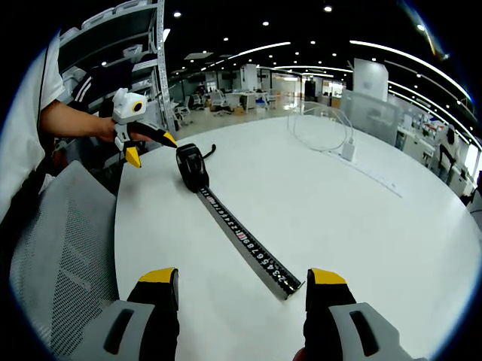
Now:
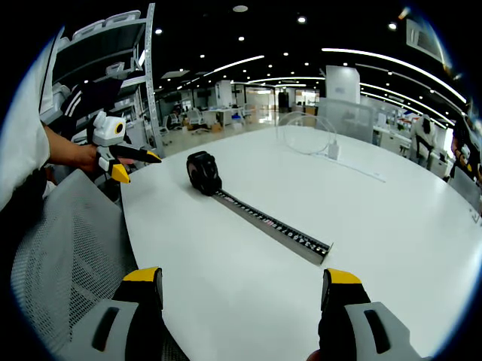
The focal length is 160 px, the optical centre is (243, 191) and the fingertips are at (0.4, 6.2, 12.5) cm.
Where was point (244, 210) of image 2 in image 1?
[221, 216]
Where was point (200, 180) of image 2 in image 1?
[185, 175]
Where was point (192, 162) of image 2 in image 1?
[179, 155]
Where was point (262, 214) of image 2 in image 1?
[238, 224]
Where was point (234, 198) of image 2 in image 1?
[217, 199]
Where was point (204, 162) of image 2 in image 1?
[189, 157]
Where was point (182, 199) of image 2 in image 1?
[168, 193]
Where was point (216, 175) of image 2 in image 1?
[203, 170]
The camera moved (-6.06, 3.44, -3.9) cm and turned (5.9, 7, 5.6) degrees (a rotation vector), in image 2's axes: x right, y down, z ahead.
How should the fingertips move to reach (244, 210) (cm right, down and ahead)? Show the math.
Same point in image 1: (221, 216)
Lens distortion: small
With the camera's turn undone = (221, 216) rotated by (-5.9, -7, -5.6) degrees = (203, 237)
Parallax in x = 203 - 244 = -41 px
Pixels from centre = 203 - 243 = -40 px
Depth = (focal length * move right - pixels from centre * move ahead) / parallax = (160 * (-6.06) - (-40) * (-3.9)) / (-41) = (-969.6 - 156) / (-41) = -1125.6 / (-41) = 27.5 cm
Right of the camera = (x - centre x) * depth / focal length = (244 - 243) * 27.5 / 160 = 0.2 cm
Down from the camera = (y - centre y) * depth / focal length = (210 - 191) * 27.5 / 160 = 3.3 cm
From the fingertips = (right, down, depth) - fingertips = (0.2, 3.3, 27.5) - (0.4, 6.2, 12.5) = (-0.2, -2.9, 15.0) cm
Would the fingertips close on that exact spot? no
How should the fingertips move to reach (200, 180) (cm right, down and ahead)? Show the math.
Same point in image 1: (185, 175)
Lens distortion: small
With the camera's turn undone = (185, 175) rotated by (-5.9, -7, -5.6) degrees = (161, 198)
Parallax in x = 161 - 200 = -39 px
Pixels from centre = 161 - 243 = -82 px
Depth = (focal length * move right - pixels from centre * move ahead) / parallax = (160 * (-6.06) - (-82) * (-3.9)) / (-39) = (-969.6 - 319.8) / (-39) = -1289.4 / (-39) = 33.1 cm
Right of the camera = (x - centre x) * depth / focal length = (200 - 243) * 33.1 / 160 = -8.9 cm
Down from the camera = (y - centre y) * depth / focal length = (180 - 191) * 33.1 / 160 = -2.3 cm
From the fingertips = (right, down, depth) - fingertips = (-8.9, -2.3, 33.1) - (0.4, 6.2, 12.5) = (-9.3, -8.5, 20.6) cm
Would the fingertips close on that exact spot? no
